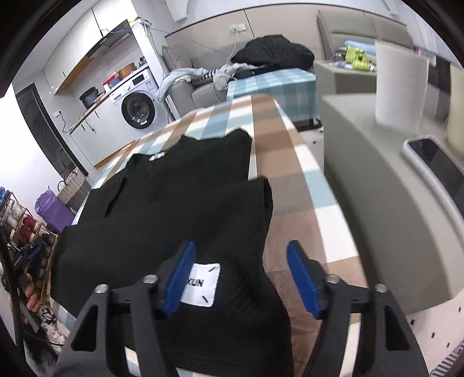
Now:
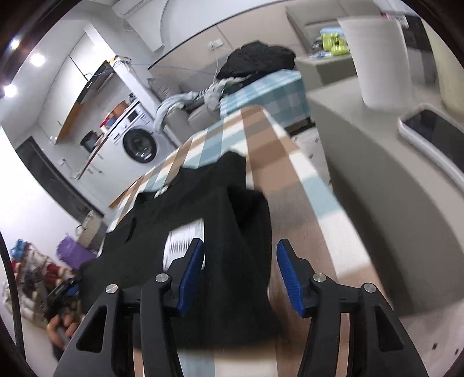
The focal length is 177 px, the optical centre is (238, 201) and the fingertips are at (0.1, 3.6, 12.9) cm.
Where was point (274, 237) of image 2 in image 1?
[273, 218]
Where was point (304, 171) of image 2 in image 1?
[308, 165]
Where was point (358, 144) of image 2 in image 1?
[363, 152]
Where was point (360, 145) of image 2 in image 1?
[365, 153]
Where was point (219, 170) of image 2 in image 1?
[225, 146]
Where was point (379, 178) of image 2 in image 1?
[375, 186]
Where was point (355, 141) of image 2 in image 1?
[360, 149]
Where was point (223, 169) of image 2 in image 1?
[229, 145]
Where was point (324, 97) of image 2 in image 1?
[339, 104]
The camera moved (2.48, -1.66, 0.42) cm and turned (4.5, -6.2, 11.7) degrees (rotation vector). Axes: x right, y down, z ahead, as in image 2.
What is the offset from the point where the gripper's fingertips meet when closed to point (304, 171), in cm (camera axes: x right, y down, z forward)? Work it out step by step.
In image 1: (308, 165)
Lens distortion: small
Corrected for the turn = (308, 165) rotated by (-4.5, 6.2, -11.7) degrees = (322, 162)
Parallax in x = 322 - 304 = 18 px
Pixels from centre = 322 - 238 = 84 px
Depth = (focal length · move right - pixels from centre · move ahead) / parallax = (177 · 2.48 - 84 · 0.42) / 18 = (438.96 - 35.28) / 18 = 403.68 / 18 = 22.4 cm
Right of the camera ≈ 8.9 cm
Down from the camera ≈ -4.0 cm
From the fingertips = (right, down, depth) - fingertips = (8.9, -4.0, 22.4) - (0.1, 3.6, 12.9) = (8.8, -7.6, 9.5) cm
Is that point where the fingertips would close? no
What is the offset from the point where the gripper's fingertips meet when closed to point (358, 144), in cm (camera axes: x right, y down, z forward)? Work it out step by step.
In image 1: (363, 152)
Lens distortion: too large to triangulate
Estimated depth ≈ 17.1 cm
Right of the camera ≈ 14.6 cm
Down from the camera ≈ -6.9 cm
From the fingertips = (right, down, depth) - fingertips = (14.6, -6.9, 17.1) - (0.1, 3.6, 12.9) = (14.5, -10.5, 4.2) cm
Is that point where the fingertips would close? no
